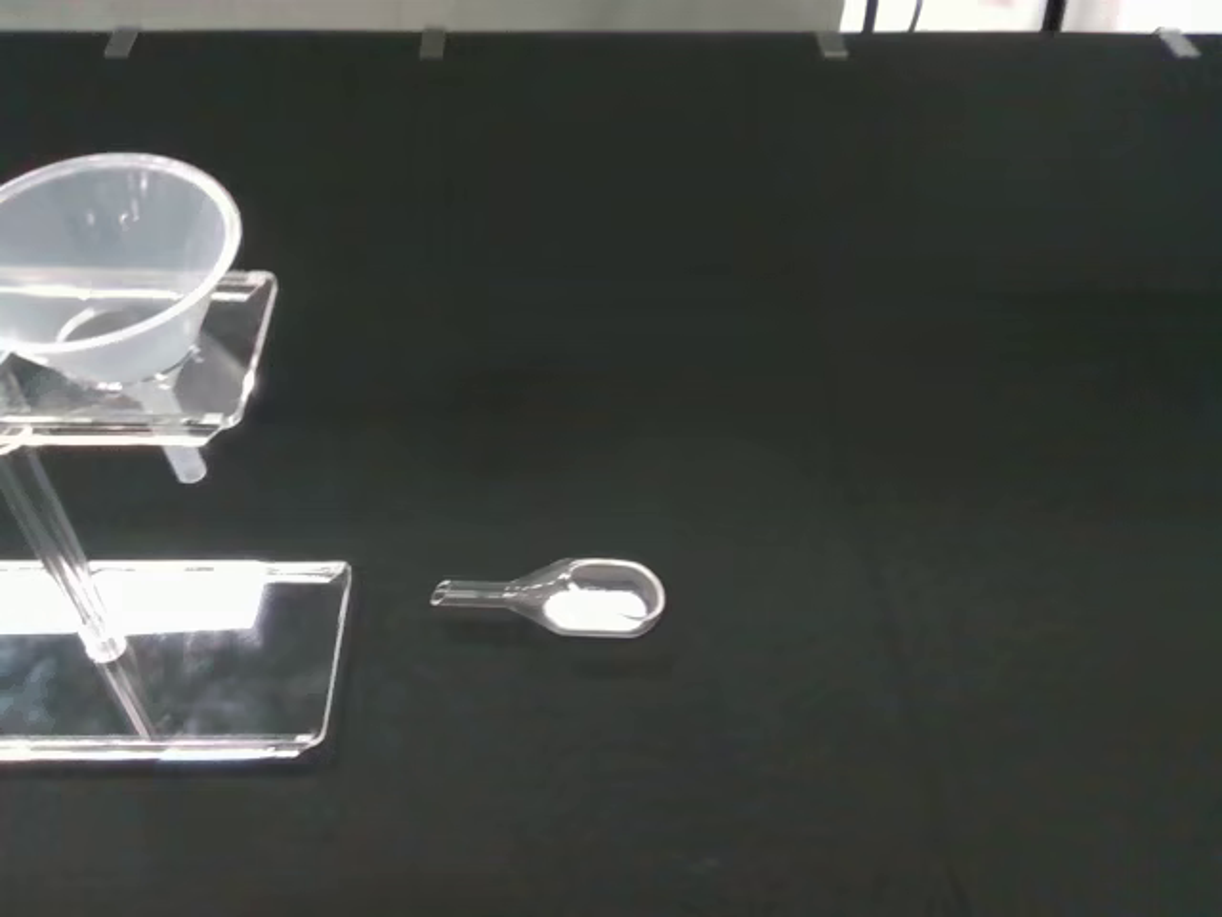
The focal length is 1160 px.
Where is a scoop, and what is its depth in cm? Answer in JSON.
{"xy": [571, 598], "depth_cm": 54.0}
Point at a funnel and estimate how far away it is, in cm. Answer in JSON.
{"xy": [113, 258], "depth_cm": 38.2}
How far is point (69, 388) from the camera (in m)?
0.373
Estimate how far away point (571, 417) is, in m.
0.632
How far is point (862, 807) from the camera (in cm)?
48.3
